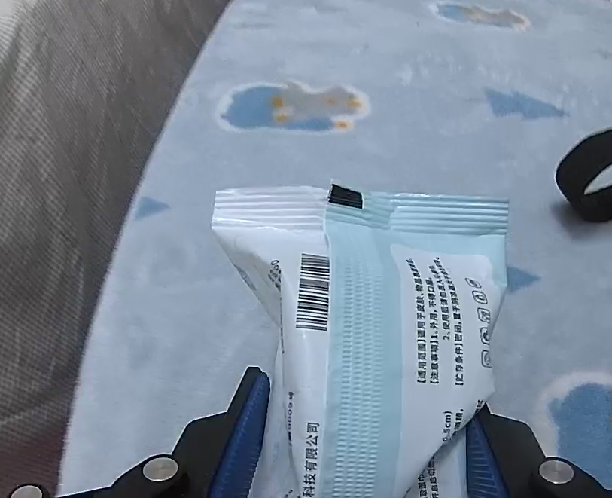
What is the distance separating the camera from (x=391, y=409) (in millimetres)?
84

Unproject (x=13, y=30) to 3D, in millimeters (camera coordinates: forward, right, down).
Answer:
(355, -294, -217)

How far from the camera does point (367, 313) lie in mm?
91

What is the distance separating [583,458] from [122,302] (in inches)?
7.45

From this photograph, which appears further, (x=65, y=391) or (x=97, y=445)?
(x=65, y=391)

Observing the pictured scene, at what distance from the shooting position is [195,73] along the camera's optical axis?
30.2cm

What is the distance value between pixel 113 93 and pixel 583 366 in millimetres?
592

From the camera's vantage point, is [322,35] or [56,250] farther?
[56,250]

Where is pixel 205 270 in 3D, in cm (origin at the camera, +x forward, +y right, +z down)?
(19.2, -4.2, 0.9)

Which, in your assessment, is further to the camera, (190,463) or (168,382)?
(168,382)

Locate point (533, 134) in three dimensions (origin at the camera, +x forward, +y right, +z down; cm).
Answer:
(23.7, 12.8, -6.7)

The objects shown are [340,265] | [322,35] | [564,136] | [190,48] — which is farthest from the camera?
[190,48]

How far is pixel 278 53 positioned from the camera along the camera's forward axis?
30.9 cm

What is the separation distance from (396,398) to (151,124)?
26.65 inches

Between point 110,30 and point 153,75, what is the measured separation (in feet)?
0.457

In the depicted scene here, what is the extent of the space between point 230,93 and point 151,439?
21.0 cm

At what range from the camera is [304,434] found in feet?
0.264

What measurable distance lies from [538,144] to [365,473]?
218mm

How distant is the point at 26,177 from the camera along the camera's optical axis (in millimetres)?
392

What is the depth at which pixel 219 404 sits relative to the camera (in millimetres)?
155

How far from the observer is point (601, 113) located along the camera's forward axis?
251 mm

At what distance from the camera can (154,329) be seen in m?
0.176

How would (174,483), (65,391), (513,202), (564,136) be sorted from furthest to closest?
(65,391), (564,136), (513,202), (174,483)
